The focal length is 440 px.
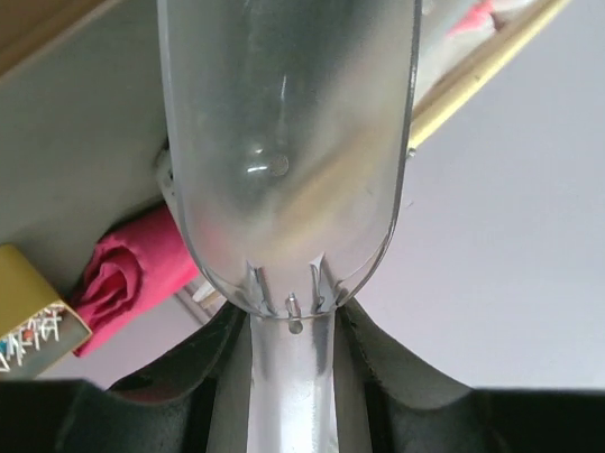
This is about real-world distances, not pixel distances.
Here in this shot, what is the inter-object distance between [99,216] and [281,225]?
0.272 meters

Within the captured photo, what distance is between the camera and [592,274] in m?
0.422

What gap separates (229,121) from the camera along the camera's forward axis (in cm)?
14.0

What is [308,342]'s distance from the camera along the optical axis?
0.126 metres

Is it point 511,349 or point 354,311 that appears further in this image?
point 511,349

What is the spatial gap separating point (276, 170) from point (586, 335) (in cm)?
44.6

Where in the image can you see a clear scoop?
[285,130]

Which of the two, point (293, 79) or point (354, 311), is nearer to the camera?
point (354, 311)

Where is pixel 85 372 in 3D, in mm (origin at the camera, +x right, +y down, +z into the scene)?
(-301, 204, 606)

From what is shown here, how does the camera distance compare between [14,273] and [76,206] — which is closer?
[14,273]

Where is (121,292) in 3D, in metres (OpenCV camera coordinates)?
(-0.178, 0.065, 0.431)

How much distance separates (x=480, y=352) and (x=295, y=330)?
463 mm

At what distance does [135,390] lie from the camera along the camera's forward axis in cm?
6.5

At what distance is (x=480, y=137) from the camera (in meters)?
0.435

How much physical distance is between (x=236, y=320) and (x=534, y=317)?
1.493 feet

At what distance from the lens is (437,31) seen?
0.181m

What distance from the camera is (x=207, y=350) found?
0.089m

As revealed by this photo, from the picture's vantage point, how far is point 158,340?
2.266 ft
